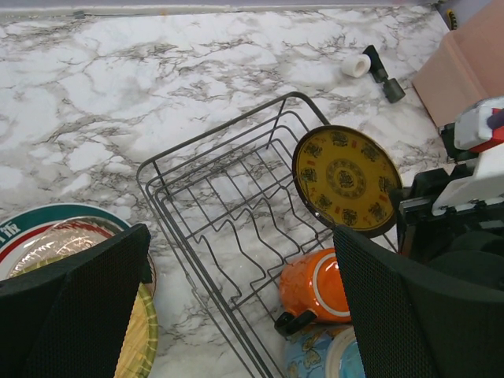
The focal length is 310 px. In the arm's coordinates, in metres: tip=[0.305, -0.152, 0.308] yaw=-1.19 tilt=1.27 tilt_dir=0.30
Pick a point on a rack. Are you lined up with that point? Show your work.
Rack: at (235, 220)
Spot straight below the gripper: (199, 287)
Offset right in the image ~ 0.046 m
Offset up in the image ~ 0.095 m
Image right, in the arm's axes = (cos(yaw), sin(yaw)) = (cos(-1.19), sin(-1.19)) = (0.372, -0.928)
Image up, in the arm's axes = (-sin(yaw), cos(yaw)) = (0.928, 0.372)
Move = offset right * image right + offset up * image up = 0.046 * (0.372, -0.928) + 0.095 * (0.928, 0.372) = (0.105, -0.007) m
New position = tip + move = (0.305, -0.152) + (0.105, -0.007) = (0.410, -0.159) m
Length of the move = sqrt(0.105**2 + (-0.007)**2) = 0.105 m
Lined up (within 0.02 m)? 0.105 >= 0.02, so no
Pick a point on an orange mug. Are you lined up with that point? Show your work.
Orange mug: at (312, 291)
Spot straight below the gripper: (199, 287)
Offset right in the image ~ 0.115 m
Offset up in the image ~ -0.012 m
Image right, in the arm's axes = (cos(yaw), sin(yaw)) = (cos(-1.19), sin(-1.19)) = (0.372, -0.928)
Image up, in the arm's axes = (-sin(yaw), cos(yaw)) = (0.928, 0.372)
Move = offset right * image right + offset up * image up = 0.115 * (0.372, -0.928) + (-0.012) * (0.928, 0.372) = (0.032, -0.111) m
New position = tip + move = (0.305, -0.152) + (0.032, -0.111) = (0.337, -0.263) m
Length of the move = sqrt(0.032**2 + (-0.111)**2) = 0.116 m
Lined up (within 0.02 m)? 0.116 >= 0.02, so no
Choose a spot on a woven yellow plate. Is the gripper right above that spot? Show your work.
Woven yellow plate: at (138, 350)
Spot straight below the gripper: (199, 287)
Offset right in the image ~ -0.064 m
Offset up in the image ~ -0.070 m
Image right, in the arm's axes = (cos(yaw), sin(yaw)) = (cos(-1.19), sin(-1.19)) = (0.372, -0.928)
Image up, in the arm's axes = (-sin(yaw), cos(yaw)) = (0.928, 0.372)
Move = offset right * image right + offset up * image up = -0.064 * (0.372, -0.928) + (-0.070) * (0.928, 0.372) = (-0.089, 0.033) m
New position = tip + move = (0.305, -0.152) + (-0.089, 0.033) = (0.216, -0.119) m
Length of the move = sqrt((-0.089)**2 + 0.033**2) = 0.095 m
Lined up (within 0.02 m)? 0.095 >= 0.02, so no
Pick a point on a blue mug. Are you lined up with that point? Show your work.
Blue mug: at (319, 352)
Spot straight below the gripper: (199, 287)
Offset right in the image ~ 0.115 m
Offset up in the image ~ -0.072 m
Image right, in the arm's axes = (cos(yaw), sin(yaw)) = (cos(-1.19), sin(-1.19)) = (0.372, -0.928)
Image up, in the arm's axes = (-sin(yaw), cos(yaw)) = (0.928, 0.372)
Move = offset right * image right + offset up * image up = 0.115 * (0.372, -0.928) + (-0.072) * (0.928, 0.372) = (-0.024, -0.134) m
New position = tip + move = (0.305, -0.152) + (-0.024, -0.134) = (0.281, -0.286) m
Length of the move = sqrt((-0.024)**2 + (-0.134)**2) = 0.136 m
Lined up (within 0.02 m)? 0.136 >= 0.02, so no
